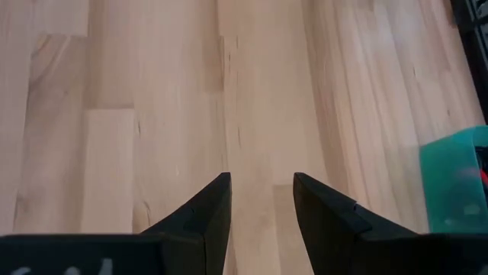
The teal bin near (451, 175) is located 29.2 cm from the end effector's fingertips.
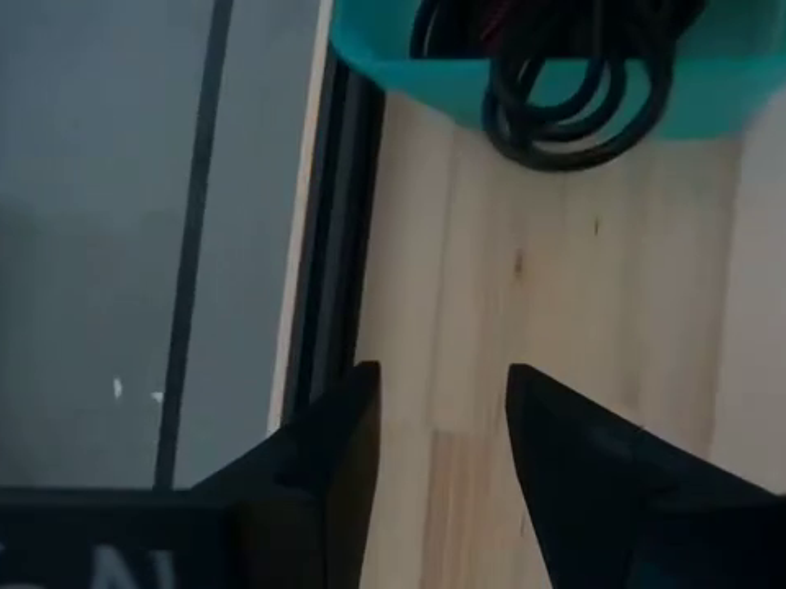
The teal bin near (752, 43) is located 14.0 cm from the end effector's fingertips.
